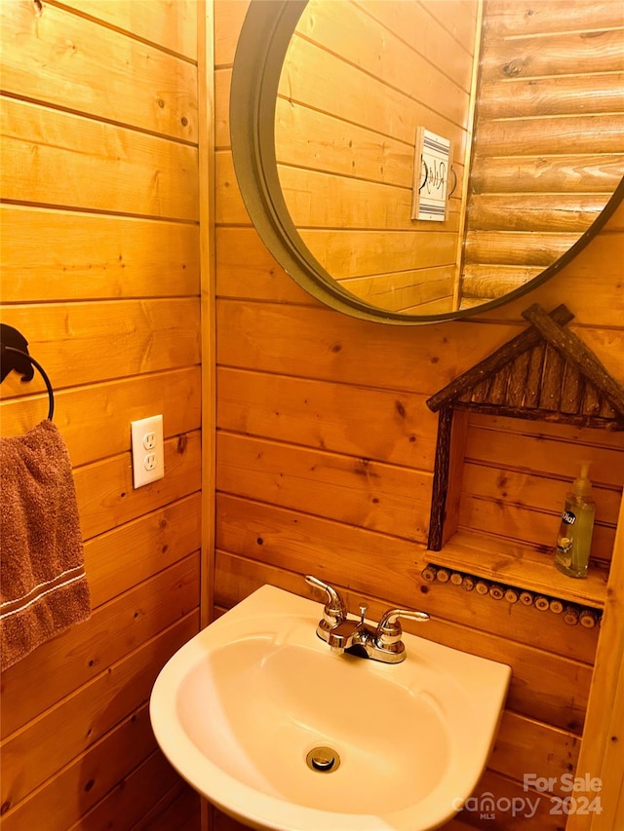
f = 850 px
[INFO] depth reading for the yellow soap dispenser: 1.23 m
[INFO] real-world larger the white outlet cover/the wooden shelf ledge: the wooden shelf ledge
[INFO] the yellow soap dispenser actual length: 0.17 m
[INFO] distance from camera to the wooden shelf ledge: 1.27 m
